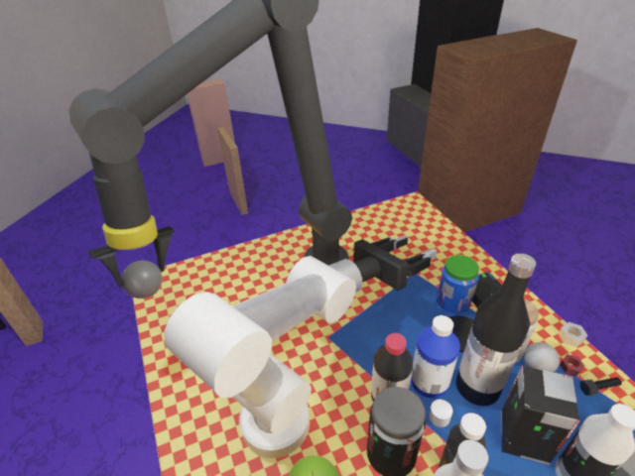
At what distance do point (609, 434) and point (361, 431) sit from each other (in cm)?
34.7

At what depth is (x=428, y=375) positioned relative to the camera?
725 mm

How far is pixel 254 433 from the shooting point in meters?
0.69

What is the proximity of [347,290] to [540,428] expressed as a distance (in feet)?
1.14

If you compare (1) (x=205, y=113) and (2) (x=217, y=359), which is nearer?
(2) (x=217, y=359)

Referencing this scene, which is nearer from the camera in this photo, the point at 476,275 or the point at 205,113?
the point at 476,275

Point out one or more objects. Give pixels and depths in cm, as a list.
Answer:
- jar (395,431): 58.1 cm
- bottle (496,336): 63.5 cm
- box (539,415): 60.3 cm
- ball (542,357): 75.9 cm

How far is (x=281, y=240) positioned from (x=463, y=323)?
476mm

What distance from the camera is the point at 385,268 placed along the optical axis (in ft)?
2.72

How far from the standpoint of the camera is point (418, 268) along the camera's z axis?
0.84 meters

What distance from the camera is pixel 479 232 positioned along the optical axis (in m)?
2.23

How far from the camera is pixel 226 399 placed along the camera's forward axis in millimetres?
773

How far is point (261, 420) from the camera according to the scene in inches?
24.69

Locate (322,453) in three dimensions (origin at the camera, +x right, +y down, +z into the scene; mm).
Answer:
(9, 342, 695)

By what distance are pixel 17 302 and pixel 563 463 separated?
1.80 metres

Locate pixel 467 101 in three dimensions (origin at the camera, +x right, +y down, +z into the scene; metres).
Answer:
(0.593, -0.539, 1.732)

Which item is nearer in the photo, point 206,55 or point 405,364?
point 206,55

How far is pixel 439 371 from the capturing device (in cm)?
71.0
